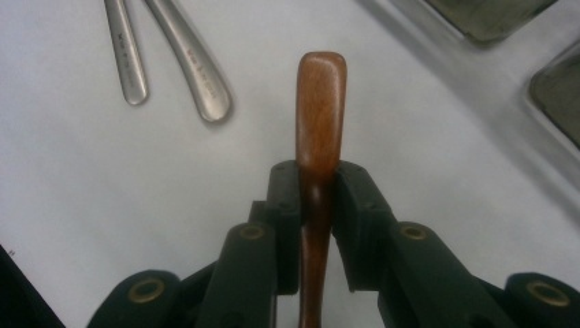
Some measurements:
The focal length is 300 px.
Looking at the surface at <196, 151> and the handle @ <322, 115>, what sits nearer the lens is the handle @ <322, 115>.
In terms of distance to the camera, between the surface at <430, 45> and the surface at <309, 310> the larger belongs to the surface at <430, 45>.
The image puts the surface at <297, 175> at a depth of 8.7 centimeters.
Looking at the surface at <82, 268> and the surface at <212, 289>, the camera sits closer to the surface at <212, 289>.
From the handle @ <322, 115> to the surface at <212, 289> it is 5.1 centimeters.
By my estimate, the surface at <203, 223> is 15.0 centimeters from the camera.
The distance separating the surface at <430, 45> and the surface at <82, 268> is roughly 21.1 centimeters.
